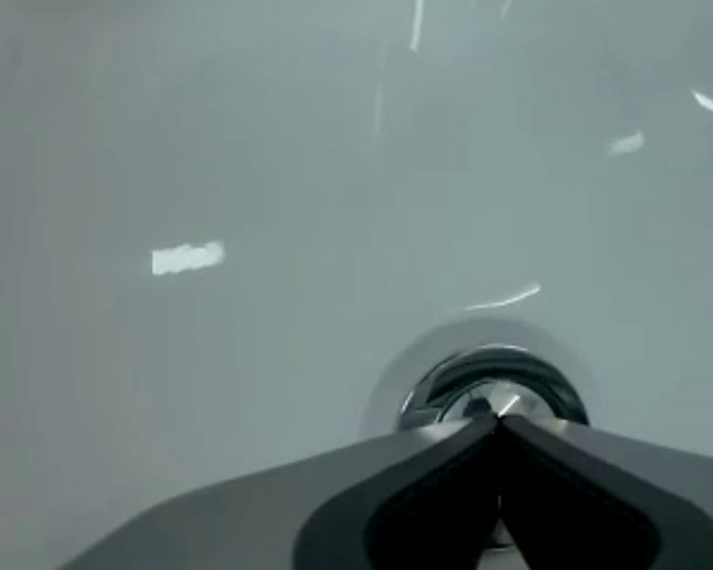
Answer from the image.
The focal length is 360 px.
Q: What is the distance between the stopper at (487, 397) and point (599, 56), measured point to point?
A: 7.9 inches
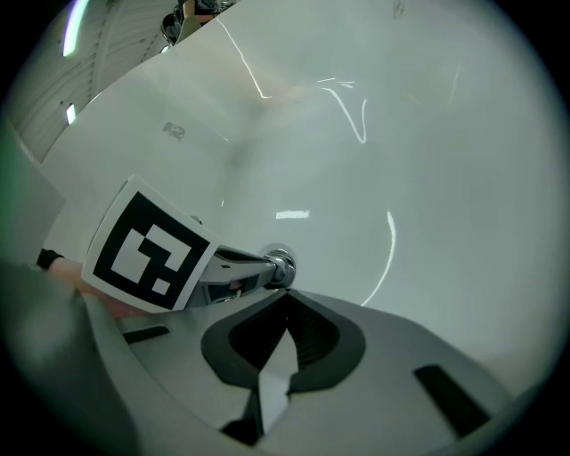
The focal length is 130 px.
Q: What is the distance between the stopper at (280, 266) and point (208, 172), measured point to point?
A: 12.2 inches
